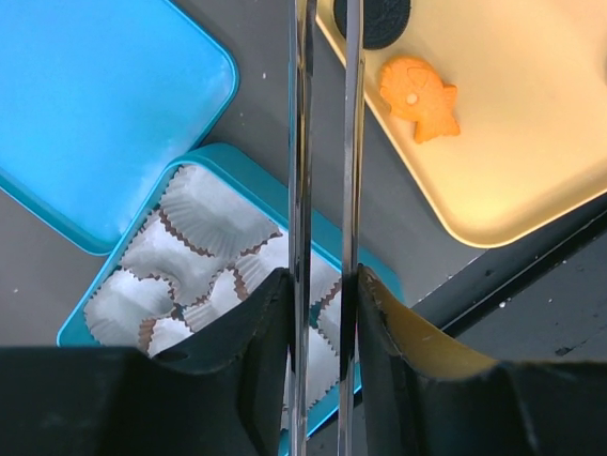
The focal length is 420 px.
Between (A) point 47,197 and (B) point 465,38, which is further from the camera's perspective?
(A) point 47,197

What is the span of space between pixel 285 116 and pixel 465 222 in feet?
0.469

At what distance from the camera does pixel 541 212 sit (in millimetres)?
271

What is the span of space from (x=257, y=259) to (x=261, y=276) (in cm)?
1.4

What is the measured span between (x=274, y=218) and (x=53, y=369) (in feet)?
0.692

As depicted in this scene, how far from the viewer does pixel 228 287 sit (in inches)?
11.71

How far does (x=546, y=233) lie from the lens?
29.8 centimetres

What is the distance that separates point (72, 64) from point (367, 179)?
0.713 feet

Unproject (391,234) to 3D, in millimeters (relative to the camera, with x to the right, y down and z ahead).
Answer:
(64, 5, 298)

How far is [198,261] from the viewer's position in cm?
29.7

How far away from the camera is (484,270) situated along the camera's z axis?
0.315 metres

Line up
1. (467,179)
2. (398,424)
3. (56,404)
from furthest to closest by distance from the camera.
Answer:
(467,179) → (398,424) → (56,404)

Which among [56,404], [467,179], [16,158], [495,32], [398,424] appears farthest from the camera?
[16,158]

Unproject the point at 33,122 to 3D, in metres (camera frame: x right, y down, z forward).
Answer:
(-0.196, -0.076, 0.307)

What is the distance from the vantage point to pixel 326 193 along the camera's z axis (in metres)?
0.295

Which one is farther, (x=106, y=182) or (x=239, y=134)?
(x=106, y=182)

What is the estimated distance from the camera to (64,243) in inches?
13.31

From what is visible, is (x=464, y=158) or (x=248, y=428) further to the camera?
(x=464, y=158)

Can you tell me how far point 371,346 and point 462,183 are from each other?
213mm

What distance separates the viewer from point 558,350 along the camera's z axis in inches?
11.94

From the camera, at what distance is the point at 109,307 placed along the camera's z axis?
0.327 metres

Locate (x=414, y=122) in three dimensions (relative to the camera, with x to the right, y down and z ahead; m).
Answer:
(0.072, -0.068, 0.267)

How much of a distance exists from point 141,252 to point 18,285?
0.457 ft
